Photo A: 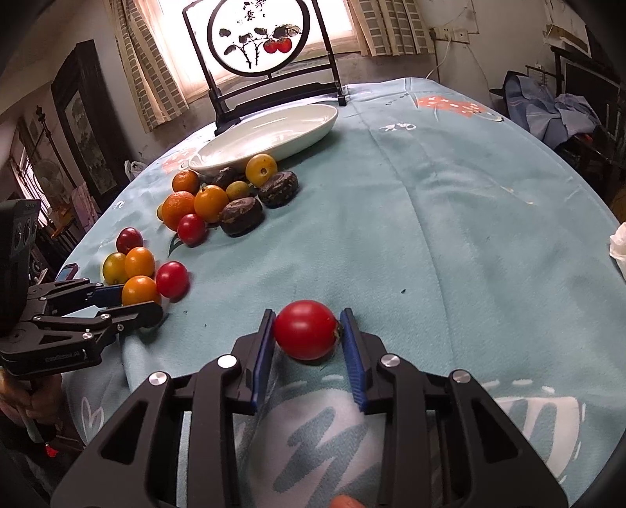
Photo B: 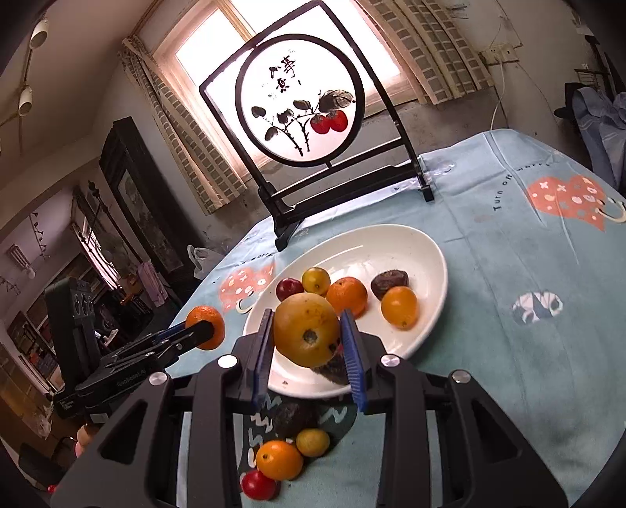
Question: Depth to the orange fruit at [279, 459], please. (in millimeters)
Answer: That's 131 millimetres.

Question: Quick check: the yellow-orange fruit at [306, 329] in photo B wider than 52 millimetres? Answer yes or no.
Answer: no

